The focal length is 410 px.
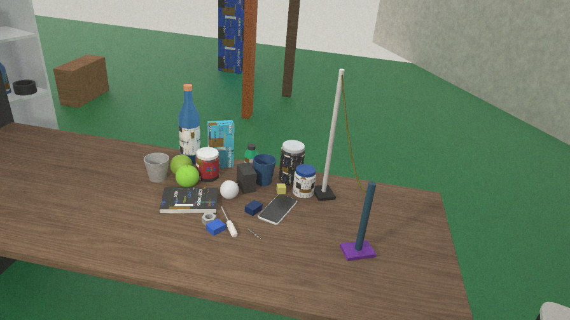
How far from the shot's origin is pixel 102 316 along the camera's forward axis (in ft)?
5.477

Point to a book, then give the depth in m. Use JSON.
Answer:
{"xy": [189, 200], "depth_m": 1.321}

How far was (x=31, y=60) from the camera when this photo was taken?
6.913ft

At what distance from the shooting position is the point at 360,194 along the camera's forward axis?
146.7cm

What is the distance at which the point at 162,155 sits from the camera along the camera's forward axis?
145.2cm

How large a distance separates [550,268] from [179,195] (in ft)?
6.397

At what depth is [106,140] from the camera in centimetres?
166.6

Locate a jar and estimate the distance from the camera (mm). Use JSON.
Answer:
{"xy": [207, 164], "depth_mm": 1415}

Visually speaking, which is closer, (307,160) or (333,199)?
(333,199)

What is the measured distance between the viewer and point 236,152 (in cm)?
295.6

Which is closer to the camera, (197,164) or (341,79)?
(341,79)

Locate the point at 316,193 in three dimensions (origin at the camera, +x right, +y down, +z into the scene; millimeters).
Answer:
(109, 118, 1424)

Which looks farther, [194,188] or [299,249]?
[194,188]

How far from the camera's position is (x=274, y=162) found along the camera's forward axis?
1.427m

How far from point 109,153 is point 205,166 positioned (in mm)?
431

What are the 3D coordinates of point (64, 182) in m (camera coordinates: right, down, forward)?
(-0.745, 0.076, 1.388)

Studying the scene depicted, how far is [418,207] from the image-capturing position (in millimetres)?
1423

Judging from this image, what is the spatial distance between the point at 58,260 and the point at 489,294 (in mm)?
1822

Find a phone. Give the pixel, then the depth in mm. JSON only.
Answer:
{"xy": [277, 209], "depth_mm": 1338}

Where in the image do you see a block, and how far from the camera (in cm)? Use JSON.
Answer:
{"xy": [215, 226], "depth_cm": 121.6}

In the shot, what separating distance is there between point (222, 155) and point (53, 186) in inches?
22.50
